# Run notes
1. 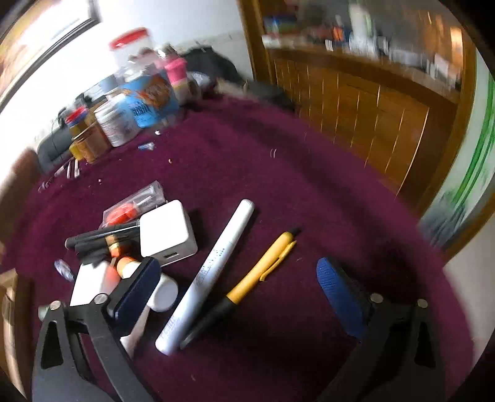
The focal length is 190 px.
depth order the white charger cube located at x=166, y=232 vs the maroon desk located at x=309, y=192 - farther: maroon desk
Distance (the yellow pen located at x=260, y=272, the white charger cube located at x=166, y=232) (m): 0.083
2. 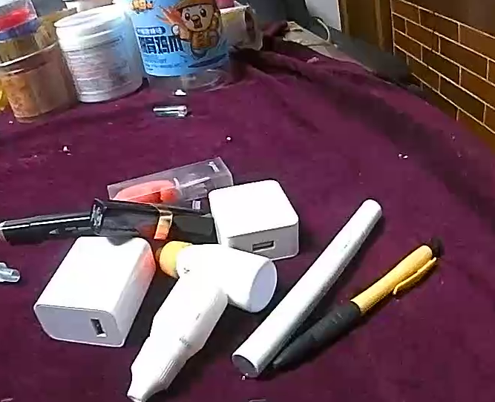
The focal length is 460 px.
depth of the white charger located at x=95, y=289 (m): 0.210
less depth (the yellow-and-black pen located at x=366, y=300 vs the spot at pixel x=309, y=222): yellow-and-black pen located at x=366, y=300
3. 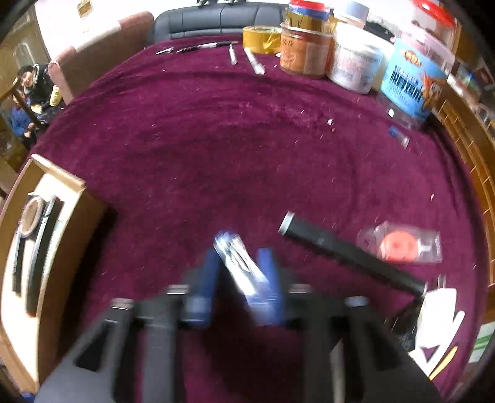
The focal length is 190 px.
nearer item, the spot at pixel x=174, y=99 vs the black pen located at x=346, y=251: black pen located at x=346, y=251
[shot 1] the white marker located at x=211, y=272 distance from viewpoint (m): 0.132
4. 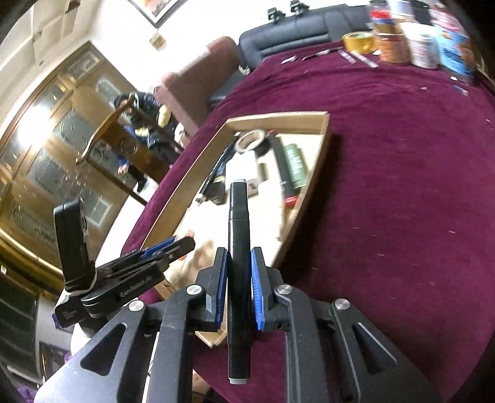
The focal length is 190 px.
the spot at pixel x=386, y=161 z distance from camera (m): 0.170
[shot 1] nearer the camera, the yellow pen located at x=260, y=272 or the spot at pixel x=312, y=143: yellow pen located at x=260, y=272
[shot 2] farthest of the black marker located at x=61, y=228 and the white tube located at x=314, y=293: black marker
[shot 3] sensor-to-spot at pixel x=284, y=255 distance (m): 0.122
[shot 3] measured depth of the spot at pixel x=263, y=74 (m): 0.236
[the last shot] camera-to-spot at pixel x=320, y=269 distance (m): 0.160
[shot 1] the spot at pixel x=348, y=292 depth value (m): 0.068
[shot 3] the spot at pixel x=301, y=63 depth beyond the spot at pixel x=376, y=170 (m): 0.066
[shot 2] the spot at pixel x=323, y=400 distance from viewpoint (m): 0.182
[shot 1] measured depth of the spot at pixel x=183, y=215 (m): 0.159
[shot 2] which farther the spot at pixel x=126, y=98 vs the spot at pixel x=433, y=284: spot at pixel x=126, y=98
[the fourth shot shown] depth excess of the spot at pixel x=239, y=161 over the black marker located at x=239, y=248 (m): 0.145
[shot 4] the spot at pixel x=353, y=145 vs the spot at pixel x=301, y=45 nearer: spot at pixel x=353, y=145
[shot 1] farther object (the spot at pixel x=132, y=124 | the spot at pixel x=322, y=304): spot at pixel x=132, y=124
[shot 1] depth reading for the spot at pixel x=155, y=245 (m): 0.145
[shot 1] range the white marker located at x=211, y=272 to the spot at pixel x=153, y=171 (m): 0.189
